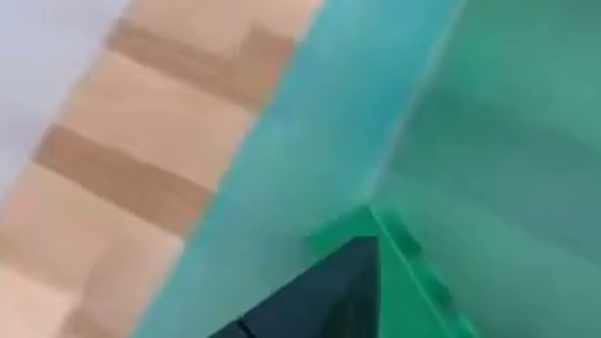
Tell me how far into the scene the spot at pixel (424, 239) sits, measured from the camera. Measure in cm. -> 19.0 cm.
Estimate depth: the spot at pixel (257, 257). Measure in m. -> Somewhere near 0.167 m.
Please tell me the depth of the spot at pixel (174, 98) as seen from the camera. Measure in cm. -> The camera is 22.8 cm from the spot at pixel (174, 98).
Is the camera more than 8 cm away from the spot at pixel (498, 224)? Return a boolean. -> True
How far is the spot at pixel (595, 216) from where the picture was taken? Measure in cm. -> Somewhere near 17.6 cm.
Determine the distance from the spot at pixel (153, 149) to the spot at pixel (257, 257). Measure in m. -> Around 0.073 m, point to point.
